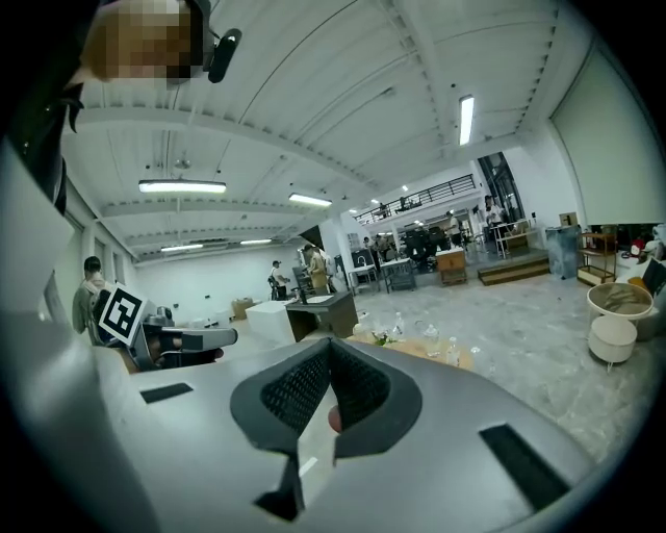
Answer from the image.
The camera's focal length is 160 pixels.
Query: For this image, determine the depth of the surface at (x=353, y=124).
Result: 1.676 m
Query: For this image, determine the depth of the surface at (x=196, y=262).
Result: 4.228 m
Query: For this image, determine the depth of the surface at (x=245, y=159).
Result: 1.816 m
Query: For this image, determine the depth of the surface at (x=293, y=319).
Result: 2.022 m
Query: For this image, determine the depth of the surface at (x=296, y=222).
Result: 5.012 m
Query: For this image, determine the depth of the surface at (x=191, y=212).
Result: 2.557 m
